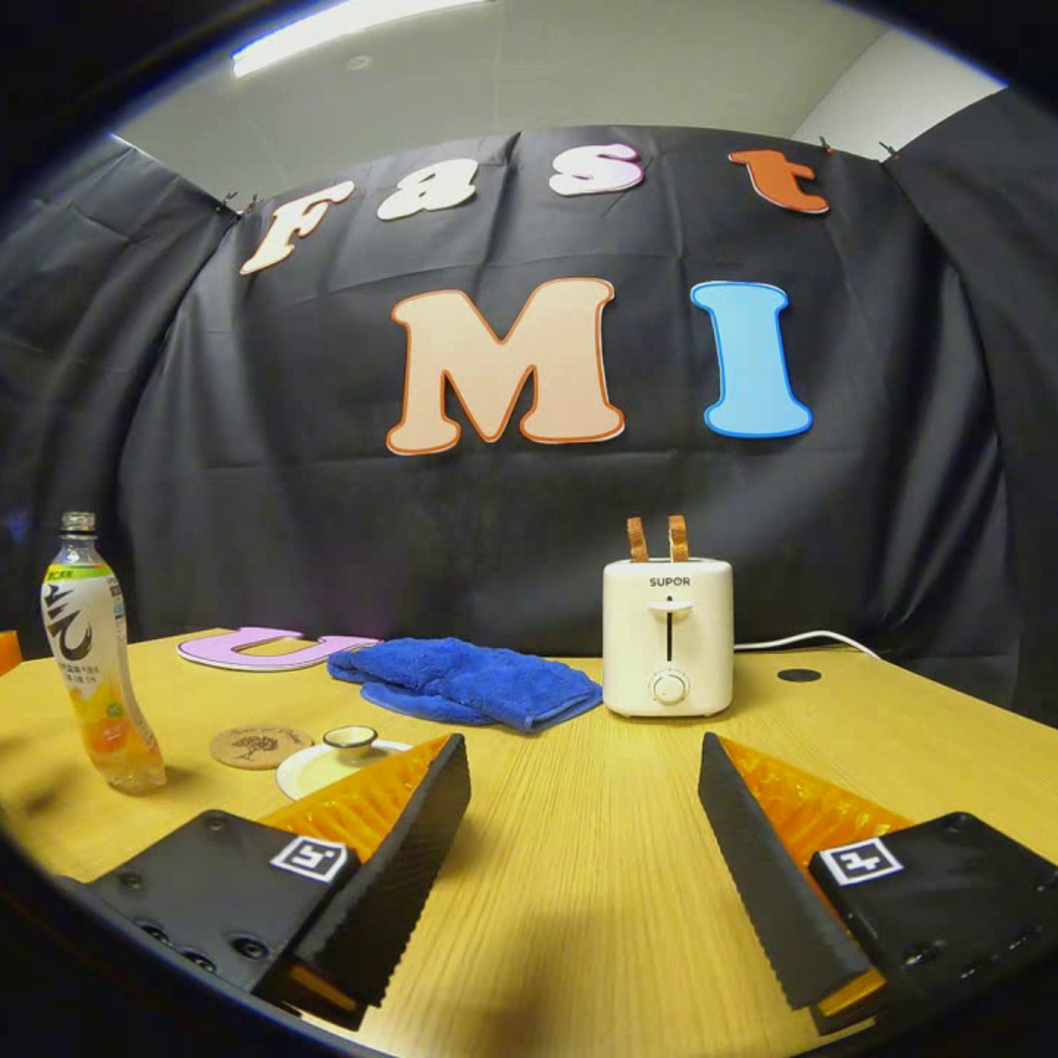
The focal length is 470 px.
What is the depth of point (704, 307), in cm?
67.7
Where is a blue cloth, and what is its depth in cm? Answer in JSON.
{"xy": [448, 681], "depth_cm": 47.9}
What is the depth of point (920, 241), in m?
0.591
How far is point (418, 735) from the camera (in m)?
0.385
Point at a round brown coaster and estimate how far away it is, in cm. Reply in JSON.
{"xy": [252, 747], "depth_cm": 28.7}
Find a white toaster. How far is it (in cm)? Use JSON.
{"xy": [663, 597], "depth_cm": 44.8}
